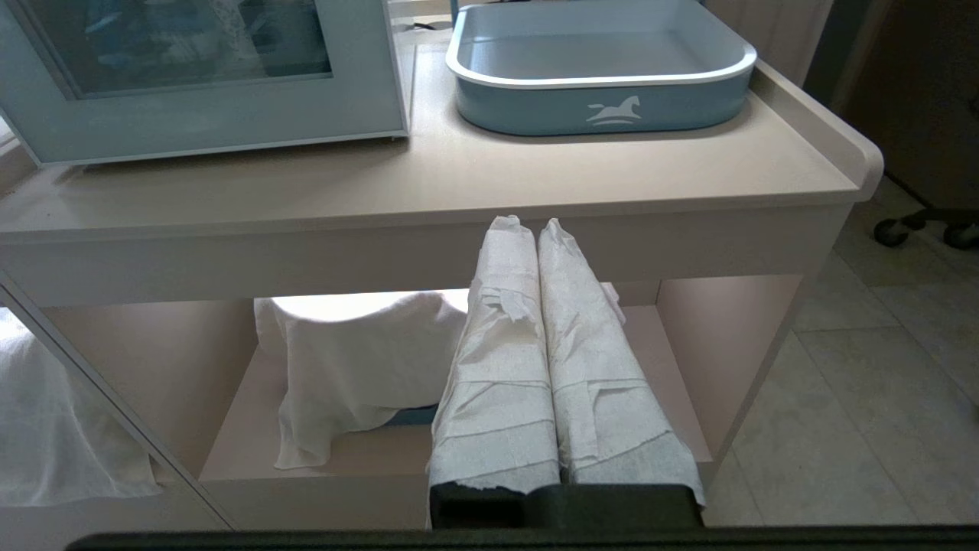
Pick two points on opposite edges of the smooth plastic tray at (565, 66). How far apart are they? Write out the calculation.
Actual size ≈ 31.8 cm
Edge pixels: (452, 71), (755, 60)
Size in pixels = sqrt((755 - 452)^2 + (71 - 60)^2) = 303 px
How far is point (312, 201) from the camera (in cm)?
45.6
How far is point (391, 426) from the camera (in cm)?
83.1
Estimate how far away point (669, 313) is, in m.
0.94
